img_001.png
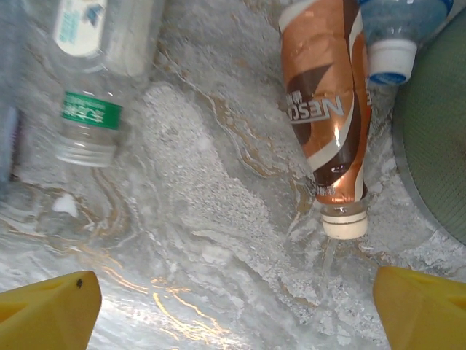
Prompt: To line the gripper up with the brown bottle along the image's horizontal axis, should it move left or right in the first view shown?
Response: Right

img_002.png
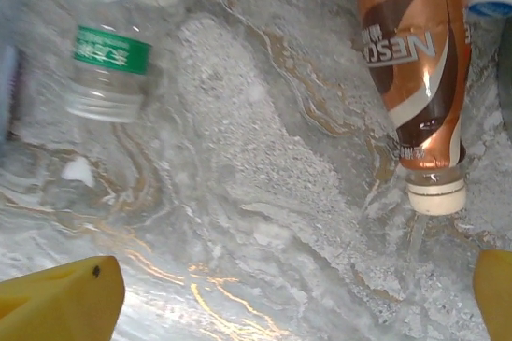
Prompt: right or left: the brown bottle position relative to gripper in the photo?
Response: Right

